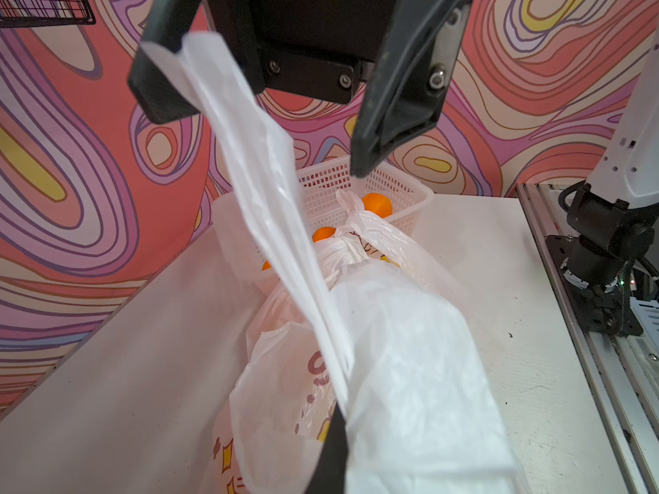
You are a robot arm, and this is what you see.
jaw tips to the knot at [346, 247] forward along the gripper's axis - 20.9cm
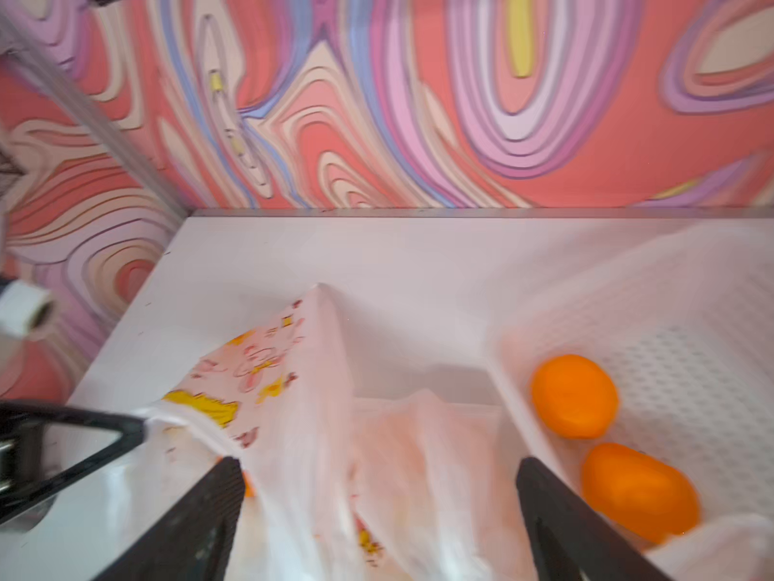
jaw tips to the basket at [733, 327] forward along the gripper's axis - 20.5cm
